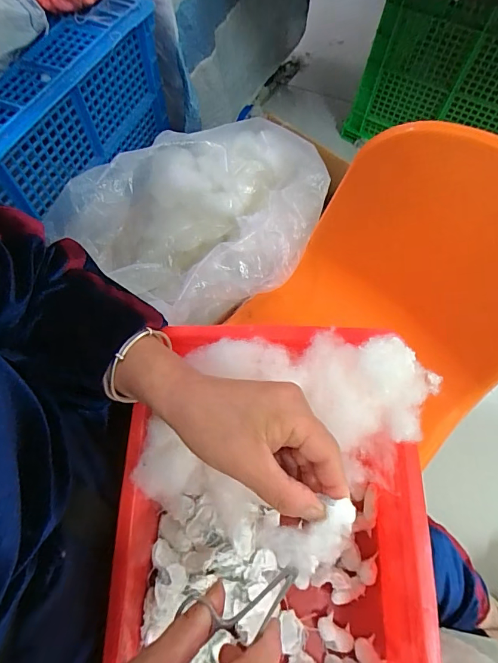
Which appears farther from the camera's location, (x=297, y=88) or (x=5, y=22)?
(x=297, y=88)

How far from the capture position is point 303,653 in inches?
15.63

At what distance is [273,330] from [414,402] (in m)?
0.13

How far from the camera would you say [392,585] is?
409 mm

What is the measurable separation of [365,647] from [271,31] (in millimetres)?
1303

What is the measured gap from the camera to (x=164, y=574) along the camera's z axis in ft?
1.27

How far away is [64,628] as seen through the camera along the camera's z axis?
1.117 ft

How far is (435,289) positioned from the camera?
554 millimetres

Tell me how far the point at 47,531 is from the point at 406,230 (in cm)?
51.1

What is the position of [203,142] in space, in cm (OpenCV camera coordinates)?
(-7.4, -30.7, 61.7)

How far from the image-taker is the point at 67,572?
0.34 metres

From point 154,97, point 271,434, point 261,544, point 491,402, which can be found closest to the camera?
point 271,434

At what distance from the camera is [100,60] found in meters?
0.56

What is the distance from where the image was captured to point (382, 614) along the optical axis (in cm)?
40.5

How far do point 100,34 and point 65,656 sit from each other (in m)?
0.75

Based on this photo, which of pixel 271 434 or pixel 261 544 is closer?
pixel 271 434

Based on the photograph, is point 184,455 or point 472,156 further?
point 472,156

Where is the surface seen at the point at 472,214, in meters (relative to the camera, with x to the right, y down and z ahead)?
(0.253, -0.137, 0.464)

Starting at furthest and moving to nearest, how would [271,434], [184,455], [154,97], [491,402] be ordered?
[491,402], [154,97], [184,455], [271,434]

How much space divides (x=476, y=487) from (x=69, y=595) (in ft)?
2.73

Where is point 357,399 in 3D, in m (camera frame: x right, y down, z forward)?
(0.084, 0.050, 0.328)

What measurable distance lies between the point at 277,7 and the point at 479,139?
944 mm

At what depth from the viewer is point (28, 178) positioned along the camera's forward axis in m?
0.54
